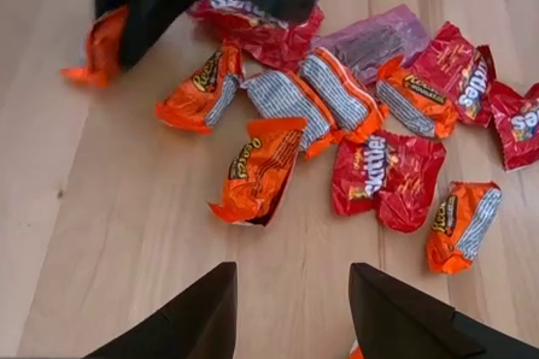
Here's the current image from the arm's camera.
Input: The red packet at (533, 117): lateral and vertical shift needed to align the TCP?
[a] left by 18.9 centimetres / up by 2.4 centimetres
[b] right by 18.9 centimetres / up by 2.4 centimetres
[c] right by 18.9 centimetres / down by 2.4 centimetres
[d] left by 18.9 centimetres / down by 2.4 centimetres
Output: b
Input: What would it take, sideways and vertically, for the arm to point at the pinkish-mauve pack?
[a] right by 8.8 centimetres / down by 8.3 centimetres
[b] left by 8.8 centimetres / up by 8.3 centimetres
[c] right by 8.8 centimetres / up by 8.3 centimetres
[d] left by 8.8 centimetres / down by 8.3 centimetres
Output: c
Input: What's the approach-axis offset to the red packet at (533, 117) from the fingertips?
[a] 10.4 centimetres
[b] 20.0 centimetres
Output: b
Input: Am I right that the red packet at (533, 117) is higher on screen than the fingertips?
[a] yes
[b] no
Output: a
